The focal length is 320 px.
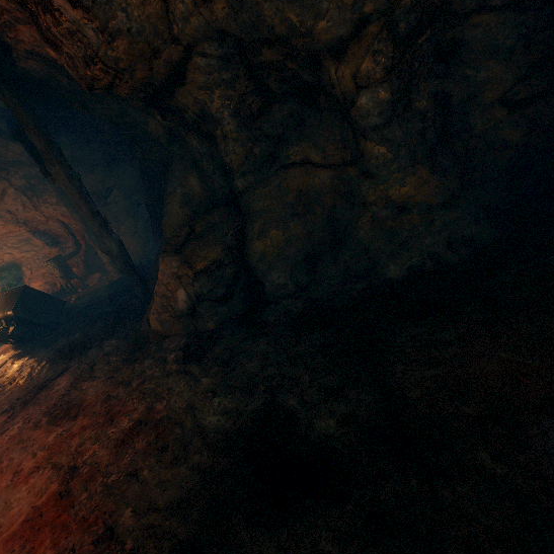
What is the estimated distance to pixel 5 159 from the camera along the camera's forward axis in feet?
30.2

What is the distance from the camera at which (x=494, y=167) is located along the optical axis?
4.36 metres

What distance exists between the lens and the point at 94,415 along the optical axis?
158 inches

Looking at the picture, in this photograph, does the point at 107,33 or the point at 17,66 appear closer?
the point at 107,33

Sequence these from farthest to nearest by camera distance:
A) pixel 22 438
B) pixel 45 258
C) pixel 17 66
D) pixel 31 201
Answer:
pixel 45 258
pixel 31 201
pixel 17 66
pixel 22 438

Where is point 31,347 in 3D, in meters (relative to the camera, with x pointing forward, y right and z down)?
(7.32, -5.61, 1.62)

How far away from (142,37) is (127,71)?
40cm

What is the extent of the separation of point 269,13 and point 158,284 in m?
3.59

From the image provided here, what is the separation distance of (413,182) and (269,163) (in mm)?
2035

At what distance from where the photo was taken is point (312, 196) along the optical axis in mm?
4774

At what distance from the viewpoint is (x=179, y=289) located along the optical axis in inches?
182

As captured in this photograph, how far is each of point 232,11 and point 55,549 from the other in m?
5.39

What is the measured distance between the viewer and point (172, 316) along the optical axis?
16.0ft

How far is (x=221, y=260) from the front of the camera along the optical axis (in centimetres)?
463

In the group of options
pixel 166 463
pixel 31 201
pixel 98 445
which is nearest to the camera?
pixel 166 463

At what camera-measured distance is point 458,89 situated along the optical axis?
4081mm

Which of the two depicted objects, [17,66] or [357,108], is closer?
[357,108]

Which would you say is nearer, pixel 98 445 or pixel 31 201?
pixel 98 445

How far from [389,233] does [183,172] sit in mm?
3887

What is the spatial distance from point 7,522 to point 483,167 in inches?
263

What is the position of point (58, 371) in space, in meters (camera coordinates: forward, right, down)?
(5.78, -3.95, 1.70)

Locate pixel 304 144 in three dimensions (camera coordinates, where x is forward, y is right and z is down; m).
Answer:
(4.67, 0.39, -1.91)

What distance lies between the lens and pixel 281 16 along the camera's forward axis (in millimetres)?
3337
